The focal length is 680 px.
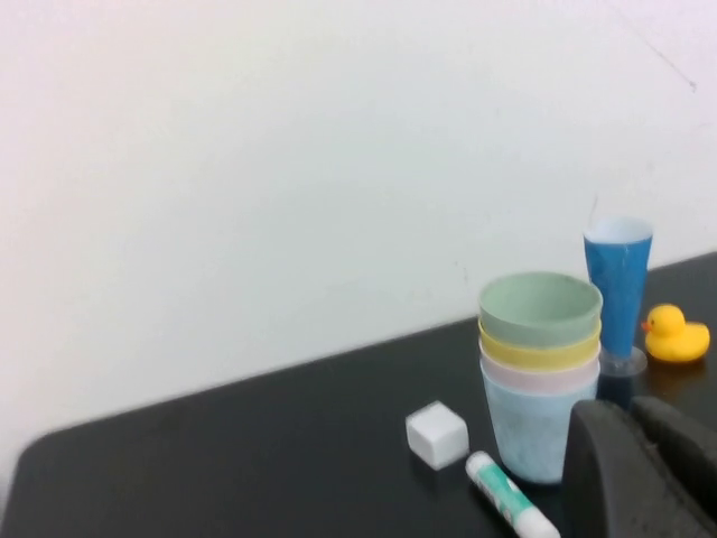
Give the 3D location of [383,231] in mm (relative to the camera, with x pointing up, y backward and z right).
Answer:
(45, -676, 23)

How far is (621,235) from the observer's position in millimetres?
581

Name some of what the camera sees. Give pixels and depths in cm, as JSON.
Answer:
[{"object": "glue stick", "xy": [511, 494], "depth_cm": 46.1}]

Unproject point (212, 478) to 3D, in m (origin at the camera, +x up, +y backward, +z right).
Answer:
(-0.160, -0.543, -0.118)

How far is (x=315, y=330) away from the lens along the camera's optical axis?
69.2 centimetres

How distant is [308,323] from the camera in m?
0.687

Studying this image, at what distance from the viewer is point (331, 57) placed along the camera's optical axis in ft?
1.963

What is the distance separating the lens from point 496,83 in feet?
2.154

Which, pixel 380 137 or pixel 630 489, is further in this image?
pixel 380 137

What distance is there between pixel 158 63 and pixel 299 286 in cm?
23.8

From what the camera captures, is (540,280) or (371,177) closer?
(540,280)

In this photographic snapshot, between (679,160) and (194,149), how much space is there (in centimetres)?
52.3

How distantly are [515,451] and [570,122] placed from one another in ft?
1.196

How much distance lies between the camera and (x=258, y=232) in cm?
63.5

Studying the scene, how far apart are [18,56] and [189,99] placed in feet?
0.425

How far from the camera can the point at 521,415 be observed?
1.530 ft

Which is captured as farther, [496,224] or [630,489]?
[496,224]

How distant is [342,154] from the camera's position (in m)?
0.633
